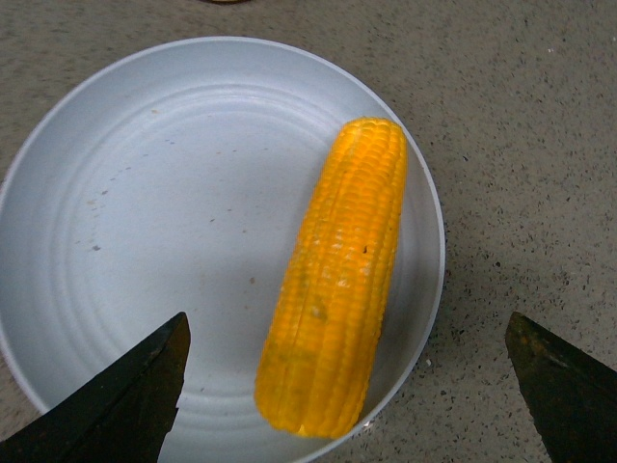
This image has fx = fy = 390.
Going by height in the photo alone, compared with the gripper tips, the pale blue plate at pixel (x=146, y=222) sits higher.
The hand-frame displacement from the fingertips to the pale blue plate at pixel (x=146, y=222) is 9.8 centimetres to the left, 3.0 centimetres down and 11.1 centimetres forward.
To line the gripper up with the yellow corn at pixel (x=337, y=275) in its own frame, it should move 0.4 centimetres to the right and 2.8 centimetres down.
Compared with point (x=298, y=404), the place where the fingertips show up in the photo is higher.
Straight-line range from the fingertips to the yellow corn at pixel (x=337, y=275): 6.7 centimetres.
